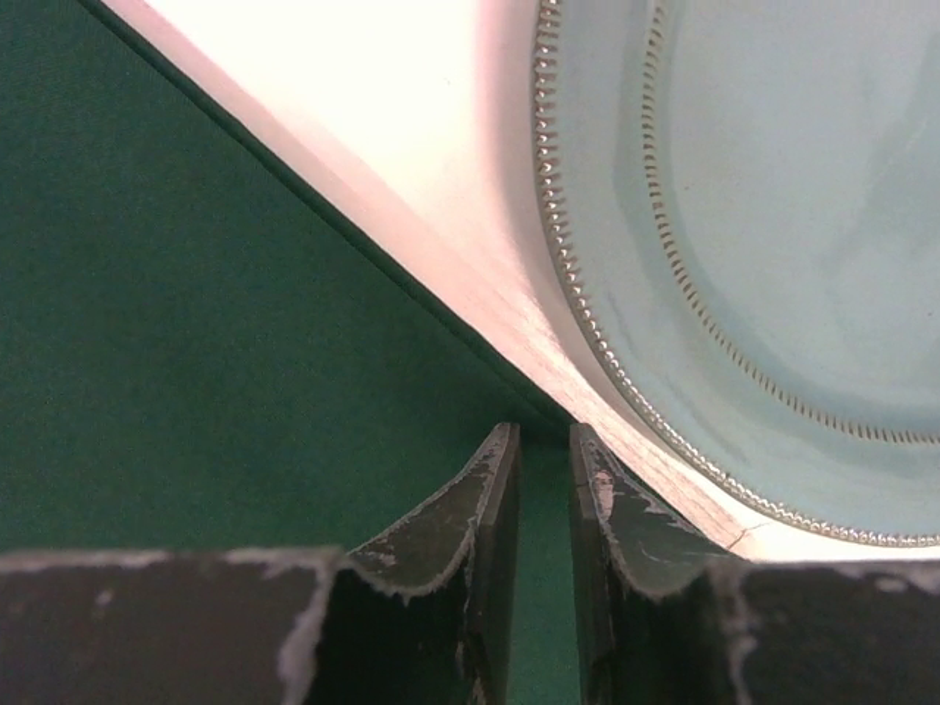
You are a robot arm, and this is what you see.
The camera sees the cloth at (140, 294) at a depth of 13.9 cm.
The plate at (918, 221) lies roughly 11.6 cm from the fingertips.
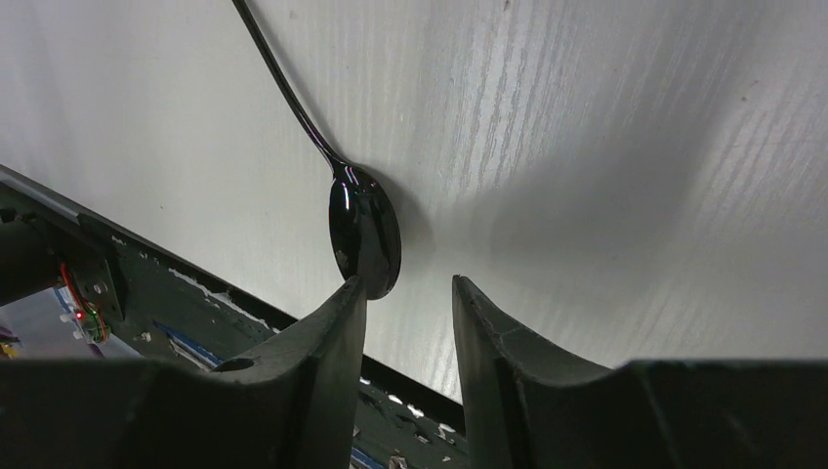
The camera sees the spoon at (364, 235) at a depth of 16.5 cm.
